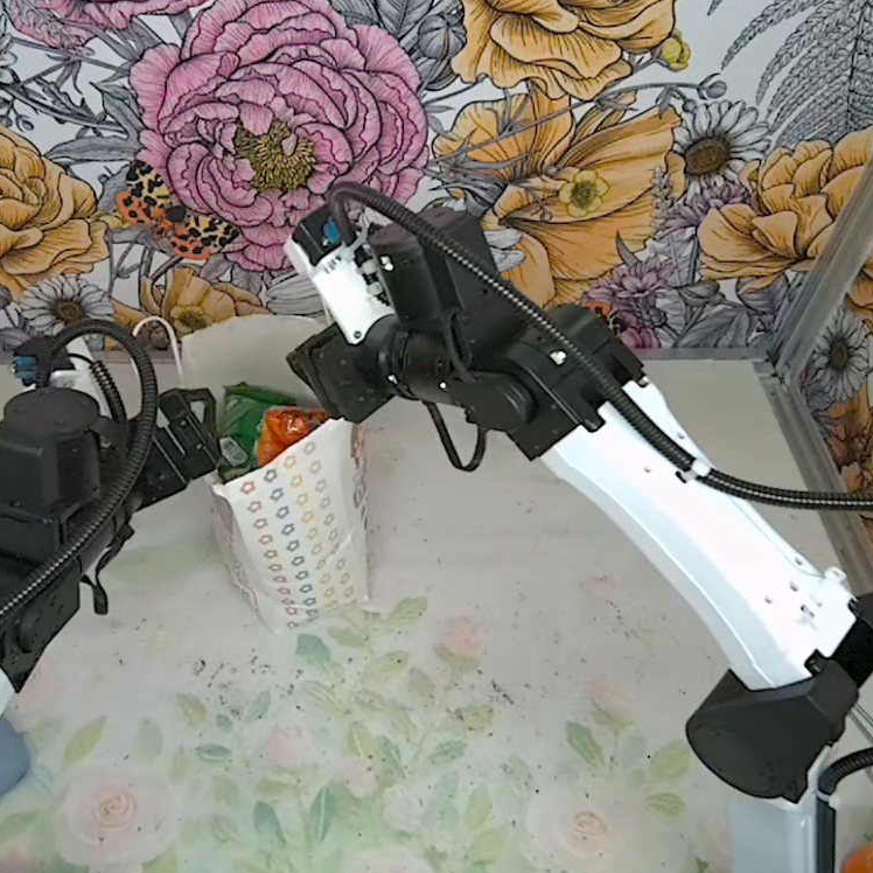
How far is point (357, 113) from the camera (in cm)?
99.8
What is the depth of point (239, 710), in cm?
91.4
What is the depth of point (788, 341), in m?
1.24
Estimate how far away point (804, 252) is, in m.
1.15
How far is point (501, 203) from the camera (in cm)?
109.2
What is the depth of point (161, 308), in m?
1.22
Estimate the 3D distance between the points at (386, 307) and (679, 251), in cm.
66.9
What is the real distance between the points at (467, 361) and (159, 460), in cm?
24.2
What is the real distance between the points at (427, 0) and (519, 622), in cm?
66.6
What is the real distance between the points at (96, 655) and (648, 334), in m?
0.86
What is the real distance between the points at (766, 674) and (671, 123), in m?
0.73
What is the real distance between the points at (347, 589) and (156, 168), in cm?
54.2
